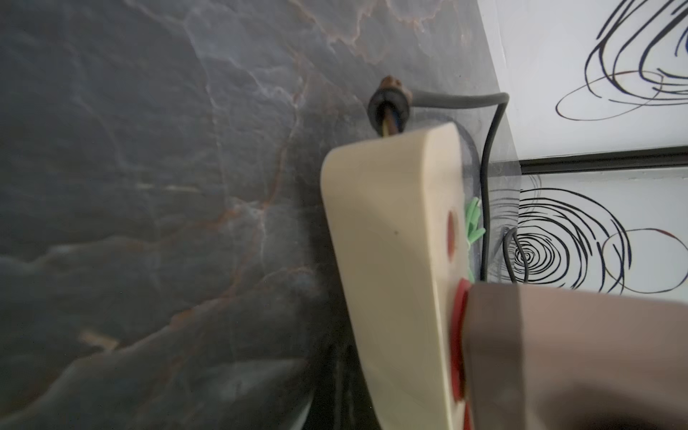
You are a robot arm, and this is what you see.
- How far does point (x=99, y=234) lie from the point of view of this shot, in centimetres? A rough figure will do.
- approximately 5 cm
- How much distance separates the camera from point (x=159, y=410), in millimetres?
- approximately 54 mm
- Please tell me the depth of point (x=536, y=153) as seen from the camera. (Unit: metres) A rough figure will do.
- approximately 0.58 m
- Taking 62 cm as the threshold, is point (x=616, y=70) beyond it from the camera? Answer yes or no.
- no
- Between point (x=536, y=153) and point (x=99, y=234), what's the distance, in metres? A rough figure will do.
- approximately 0.75 m
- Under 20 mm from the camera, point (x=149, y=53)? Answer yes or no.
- no
